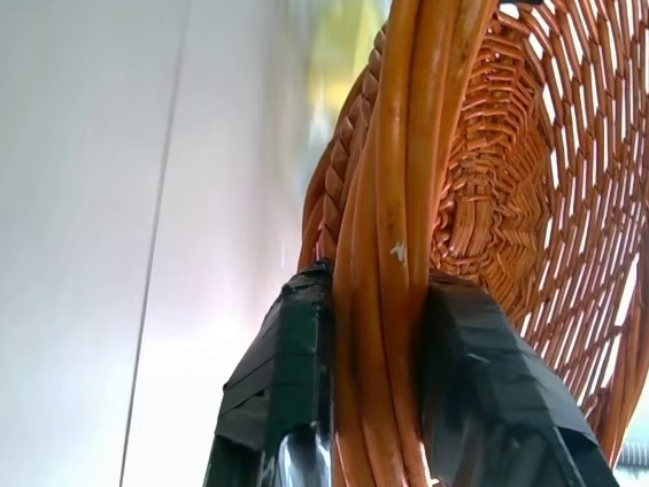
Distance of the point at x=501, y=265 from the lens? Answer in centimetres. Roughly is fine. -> 21
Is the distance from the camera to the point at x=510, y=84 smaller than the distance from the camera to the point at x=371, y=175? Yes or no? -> no
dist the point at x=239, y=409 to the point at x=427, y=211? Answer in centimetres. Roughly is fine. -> 4
